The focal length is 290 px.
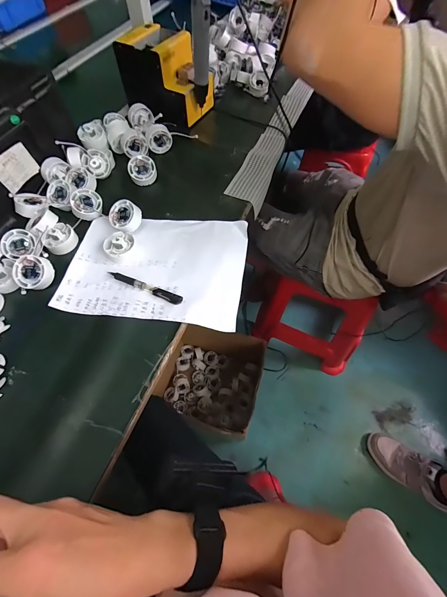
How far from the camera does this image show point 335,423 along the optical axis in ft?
3.374

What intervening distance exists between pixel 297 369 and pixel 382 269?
23.49 inches

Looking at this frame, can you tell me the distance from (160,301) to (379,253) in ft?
1.507

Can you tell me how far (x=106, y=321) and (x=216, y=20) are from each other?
37.62 inches

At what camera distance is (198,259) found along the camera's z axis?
19.45 inches

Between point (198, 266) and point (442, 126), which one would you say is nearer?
point (442, 126)

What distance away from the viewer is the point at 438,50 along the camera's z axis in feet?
0.969

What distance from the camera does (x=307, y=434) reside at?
1.040 metres

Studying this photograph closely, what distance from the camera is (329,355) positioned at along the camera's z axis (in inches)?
41.27

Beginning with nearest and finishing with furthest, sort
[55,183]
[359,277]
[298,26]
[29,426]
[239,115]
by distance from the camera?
[298,26], [29,426], [55,183], [359,277], [239,115]

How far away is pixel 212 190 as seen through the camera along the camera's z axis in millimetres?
678

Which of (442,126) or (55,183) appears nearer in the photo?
(442,126)

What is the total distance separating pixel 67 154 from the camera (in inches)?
23.08

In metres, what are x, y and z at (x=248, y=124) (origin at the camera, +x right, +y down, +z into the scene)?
(0.065, -0.444, 0.733)

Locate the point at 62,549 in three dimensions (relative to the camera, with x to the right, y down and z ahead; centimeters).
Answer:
(-10.3, 16.1, 18.4)

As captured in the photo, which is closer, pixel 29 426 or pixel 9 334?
pixel 29 426

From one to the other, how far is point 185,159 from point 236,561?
702 mm

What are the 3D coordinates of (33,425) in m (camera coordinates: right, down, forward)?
(-0.249, 0.166, 0.377)

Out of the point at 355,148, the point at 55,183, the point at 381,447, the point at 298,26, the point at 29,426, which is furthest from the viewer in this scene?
the point at 355,148

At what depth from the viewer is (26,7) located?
3.694 ft

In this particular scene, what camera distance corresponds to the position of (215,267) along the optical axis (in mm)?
486

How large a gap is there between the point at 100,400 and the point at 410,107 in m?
0.515

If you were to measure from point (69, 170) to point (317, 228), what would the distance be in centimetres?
56.8
